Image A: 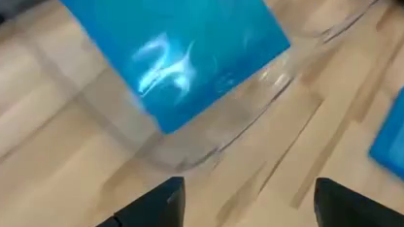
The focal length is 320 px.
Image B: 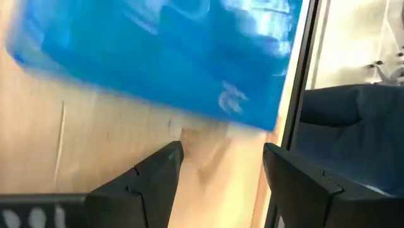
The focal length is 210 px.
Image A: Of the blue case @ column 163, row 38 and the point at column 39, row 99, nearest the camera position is the blue case @ column 163, row 38.
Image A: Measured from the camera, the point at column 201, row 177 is 14.2 inches away.
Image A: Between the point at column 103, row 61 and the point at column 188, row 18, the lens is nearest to the point at column 188, row 18.
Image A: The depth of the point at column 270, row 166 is 15.2 inches.
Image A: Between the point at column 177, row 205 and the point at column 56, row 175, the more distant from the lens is the point at column 56, row 175.
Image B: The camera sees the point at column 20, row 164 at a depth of 3.0 inches.
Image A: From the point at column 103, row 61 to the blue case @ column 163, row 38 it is 6.9 inches.
